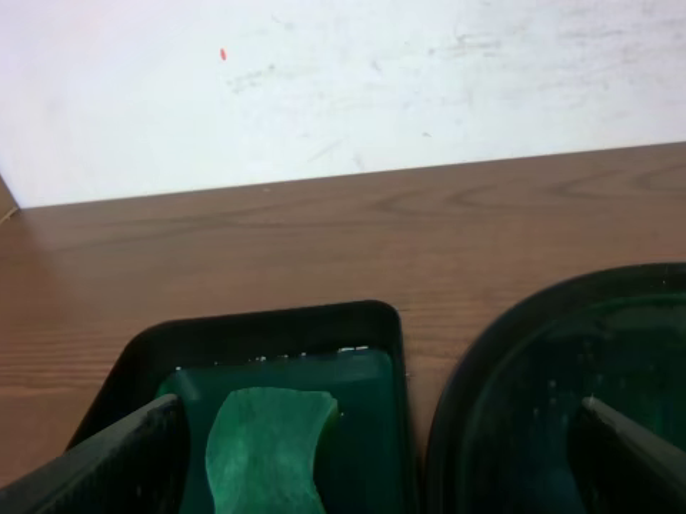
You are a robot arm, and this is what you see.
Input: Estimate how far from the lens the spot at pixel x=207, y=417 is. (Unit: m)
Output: 0.311 m
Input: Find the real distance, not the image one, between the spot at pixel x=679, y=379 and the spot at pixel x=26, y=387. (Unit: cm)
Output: 45.9 cm
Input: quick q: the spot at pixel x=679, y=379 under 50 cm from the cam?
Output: yep
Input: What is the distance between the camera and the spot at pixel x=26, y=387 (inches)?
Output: 14.6 in
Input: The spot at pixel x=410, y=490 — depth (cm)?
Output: 23.6 cm
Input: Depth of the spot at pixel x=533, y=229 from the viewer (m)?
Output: 0.438 m
